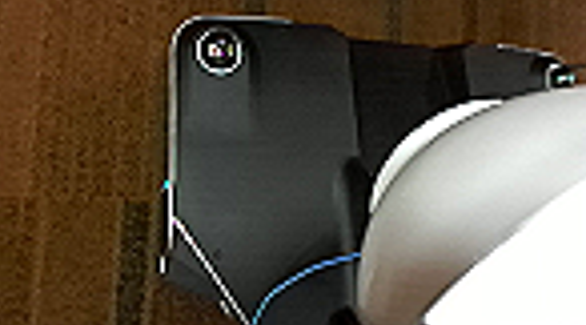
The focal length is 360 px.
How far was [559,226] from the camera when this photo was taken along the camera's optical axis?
0.279 feet

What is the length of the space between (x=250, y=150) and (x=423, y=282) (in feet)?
1.136

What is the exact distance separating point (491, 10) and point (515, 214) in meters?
1.078

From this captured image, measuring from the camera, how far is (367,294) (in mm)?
129

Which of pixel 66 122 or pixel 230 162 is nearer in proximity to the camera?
pixel 230 162

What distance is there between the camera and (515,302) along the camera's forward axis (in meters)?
0.089

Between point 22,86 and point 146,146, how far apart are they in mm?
228

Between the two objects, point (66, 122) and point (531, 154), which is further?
point (66, 122)

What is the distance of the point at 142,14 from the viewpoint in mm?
721

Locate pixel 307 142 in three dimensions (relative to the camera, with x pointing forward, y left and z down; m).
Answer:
(0.449, -0.018, -0.025)

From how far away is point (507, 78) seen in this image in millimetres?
583

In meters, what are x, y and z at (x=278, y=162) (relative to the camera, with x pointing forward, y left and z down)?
(0.436, 0.016, 0.000)

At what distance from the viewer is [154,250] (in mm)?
689

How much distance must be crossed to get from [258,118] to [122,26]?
1.445 ft

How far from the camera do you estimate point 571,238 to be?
8.6 cm

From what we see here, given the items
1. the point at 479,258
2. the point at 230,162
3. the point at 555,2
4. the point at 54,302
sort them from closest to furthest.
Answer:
the point at 479,258 → the point at 230,162 → the point at 54,302 → the point at 555,2

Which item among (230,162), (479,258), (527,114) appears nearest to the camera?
(479,258)

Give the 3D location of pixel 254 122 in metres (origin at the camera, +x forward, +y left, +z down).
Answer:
(0.440, 0.045, -0.048)

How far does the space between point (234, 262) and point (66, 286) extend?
1.428ft

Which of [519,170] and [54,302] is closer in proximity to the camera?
[519,170]

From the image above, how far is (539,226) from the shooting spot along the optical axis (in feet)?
0.279

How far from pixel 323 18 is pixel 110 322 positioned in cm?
74.5

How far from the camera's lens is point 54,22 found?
0.685 metres
